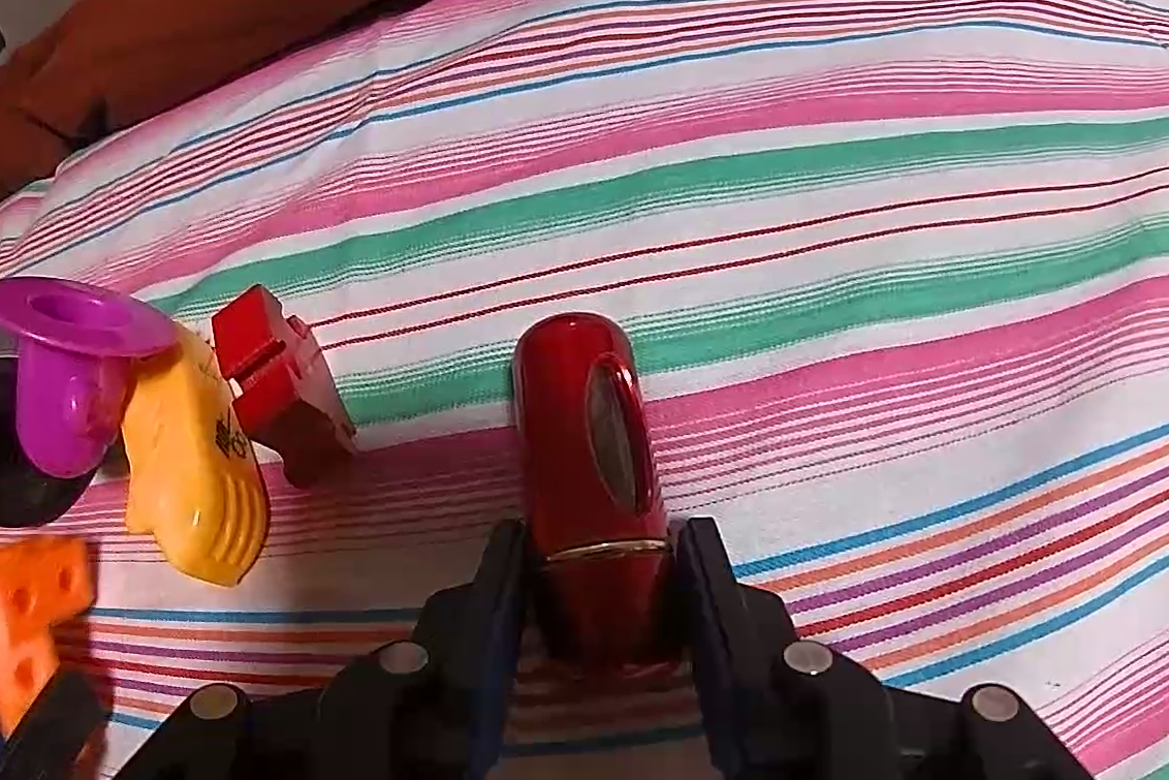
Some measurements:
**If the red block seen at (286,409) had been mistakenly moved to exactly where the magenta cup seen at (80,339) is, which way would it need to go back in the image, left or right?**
right

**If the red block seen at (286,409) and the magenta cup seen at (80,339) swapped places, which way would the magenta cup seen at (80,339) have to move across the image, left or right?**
right

